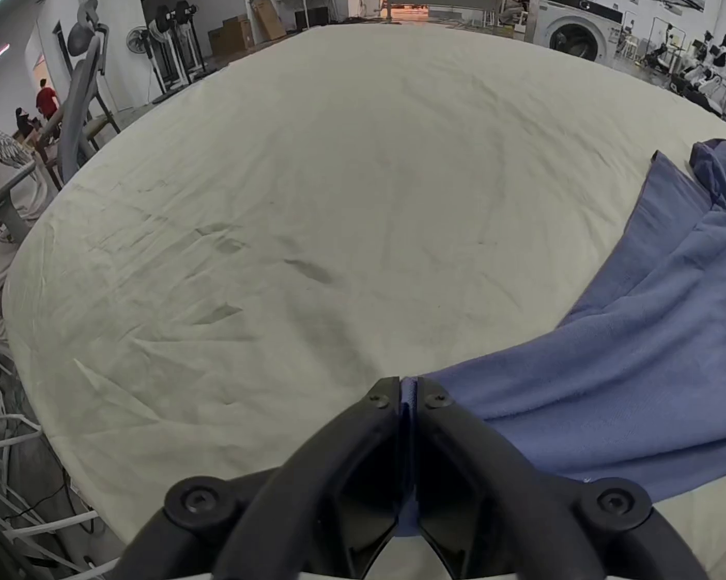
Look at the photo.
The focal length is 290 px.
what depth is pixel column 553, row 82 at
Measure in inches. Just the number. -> 13.6
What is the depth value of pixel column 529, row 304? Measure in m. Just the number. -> 0.147
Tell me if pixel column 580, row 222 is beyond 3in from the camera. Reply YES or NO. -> YES
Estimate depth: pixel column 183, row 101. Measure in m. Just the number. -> 0.389
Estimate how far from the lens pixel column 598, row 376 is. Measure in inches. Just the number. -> 5.1
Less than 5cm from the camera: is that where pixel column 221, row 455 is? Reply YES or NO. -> NO
